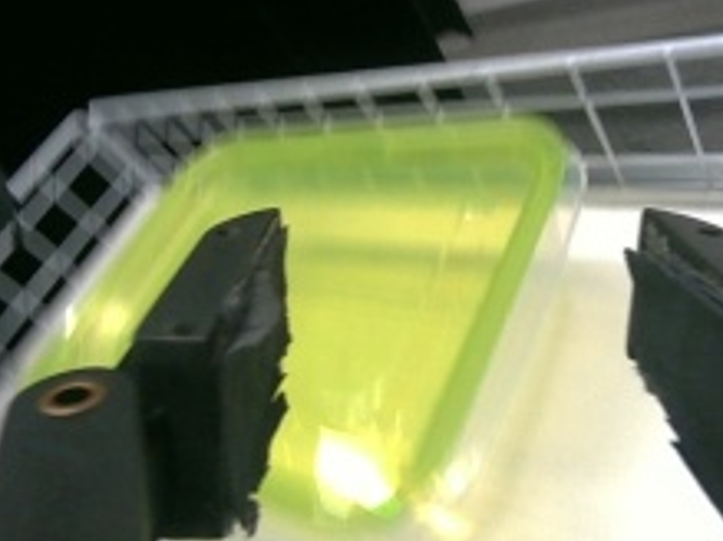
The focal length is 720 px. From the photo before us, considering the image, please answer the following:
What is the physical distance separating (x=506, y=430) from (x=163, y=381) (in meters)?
0.13

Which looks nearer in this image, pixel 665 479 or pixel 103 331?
pixel 665 479

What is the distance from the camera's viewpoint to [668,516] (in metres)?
0.15

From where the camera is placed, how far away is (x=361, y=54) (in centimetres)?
150.0

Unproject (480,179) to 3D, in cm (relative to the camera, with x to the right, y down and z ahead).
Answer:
(3.3, -2.5, 19.7)

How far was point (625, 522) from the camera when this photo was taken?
0.16 m

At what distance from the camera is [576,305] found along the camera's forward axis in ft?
0.65

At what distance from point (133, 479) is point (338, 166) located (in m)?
0.17

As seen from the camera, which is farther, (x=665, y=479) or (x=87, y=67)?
(x=87, y=67)

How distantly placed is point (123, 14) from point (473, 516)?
1.30m

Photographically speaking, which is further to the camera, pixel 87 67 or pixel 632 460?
pixel 87 67

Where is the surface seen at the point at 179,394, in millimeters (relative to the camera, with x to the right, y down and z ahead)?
(-19, 13, 76)

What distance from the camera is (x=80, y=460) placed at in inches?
2.48

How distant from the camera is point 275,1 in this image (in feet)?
4.75

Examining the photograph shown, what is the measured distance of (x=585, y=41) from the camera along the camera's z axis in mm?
1668

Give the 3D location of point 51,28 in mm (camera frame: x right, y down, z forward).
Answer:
(-515, -404, 1188)

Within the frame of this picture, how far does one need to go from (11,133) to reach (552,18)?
1307 millimetres

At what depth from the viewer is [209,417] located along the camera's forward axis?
0.251 ft

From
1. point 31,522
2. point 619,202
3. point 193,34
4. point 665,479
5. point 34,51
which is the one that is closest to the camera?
point 31,522

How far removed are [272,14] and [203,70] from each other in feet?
0.64

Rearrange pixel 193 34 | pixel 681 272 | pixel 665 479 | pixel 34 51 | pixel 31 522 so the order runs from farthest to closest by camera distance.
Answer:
1. pixel 193 34
2. pixel 34 51
3. pixel 665 479
4. pixel 681 272
5. pixel 31 522

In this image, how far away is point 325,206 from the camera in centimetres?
23.7

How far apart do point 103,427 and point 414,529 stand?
13.0cm
